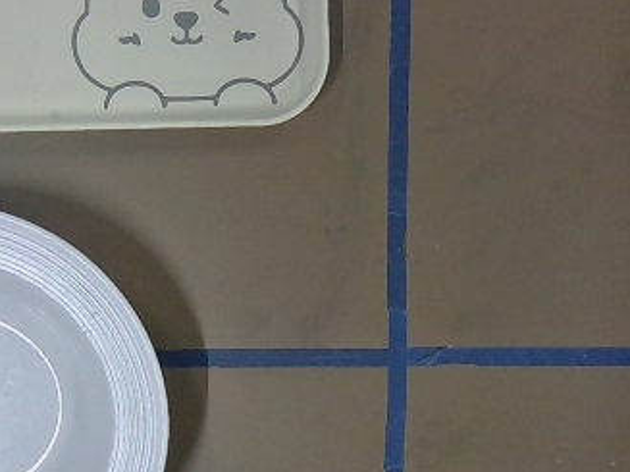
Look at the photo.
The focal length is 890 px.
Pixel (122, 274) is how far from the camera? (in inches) Roughly 18.5 inches.
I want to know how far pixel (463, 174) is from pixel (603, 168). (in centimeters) Looks like 7.2 centimeters.
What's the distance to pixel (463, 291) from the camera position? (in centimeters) 47.1 centimeters, roughly.
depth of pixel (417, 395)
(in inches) Depth: 18.8 inches.
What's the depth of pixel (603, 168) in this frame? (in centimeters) It's 46.4 centimeters away.
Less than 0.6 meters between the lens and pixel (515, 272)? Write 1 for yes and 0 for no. 1
